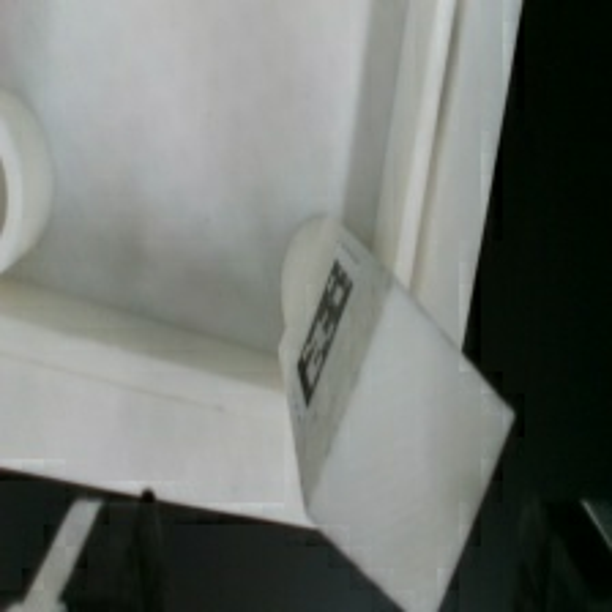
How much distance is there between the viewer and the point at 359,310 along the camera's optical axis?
96 millimetres

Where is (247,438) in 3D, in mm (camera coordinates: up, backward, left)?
(-27, -150, 22)

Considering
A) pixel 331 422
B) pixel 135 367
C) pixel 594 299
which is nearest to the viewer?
pixel 331 422

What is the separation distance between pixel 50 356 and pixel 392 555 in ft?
0.357

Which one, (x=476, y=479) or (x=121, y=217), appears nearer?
(x=476, y=479)

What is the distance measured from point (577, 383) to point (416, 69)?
0.130 m

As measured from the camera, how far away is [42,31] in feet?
0.473

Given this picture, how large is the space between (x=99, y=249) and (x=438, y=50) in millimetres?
125

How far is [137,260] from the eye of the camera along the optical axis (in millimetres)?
159

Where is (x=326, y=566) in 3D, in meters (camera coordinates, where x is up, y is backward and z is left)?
(-0.067, -0.194, -0.007)

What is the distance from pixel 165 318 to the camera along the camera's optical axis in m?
0.164

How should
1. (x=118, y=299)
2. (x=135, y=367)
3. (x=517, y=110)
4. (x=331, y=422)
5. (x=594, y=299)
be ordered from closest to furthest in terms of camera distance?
(x=331, y=422) < (x=135, y=367) < (x=118, y=299) < (x=517, y=110) < (x=594, y=299)

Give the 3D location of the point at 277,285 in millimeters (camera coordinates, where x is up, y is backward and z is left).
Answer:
(3, -171, 13)

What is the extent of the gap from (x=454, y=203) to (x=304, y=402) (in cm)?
7.8

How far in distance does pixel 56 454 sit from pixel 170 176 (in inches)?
2.53

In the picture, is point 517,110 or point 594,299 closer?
point 517,110

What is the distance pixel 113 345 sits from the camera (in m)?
0.138

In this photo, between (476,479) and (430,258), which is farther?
(430,258)

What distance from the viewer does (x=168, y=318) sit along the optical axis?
16.4 centimetres

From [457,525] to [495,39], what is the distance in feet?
0.334

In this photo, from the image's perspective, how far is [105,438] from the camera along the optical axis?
0.140 m

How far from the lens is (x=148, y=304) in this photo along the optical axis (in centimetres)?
16.2

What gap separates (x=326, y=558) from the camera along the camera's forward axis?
0.194m
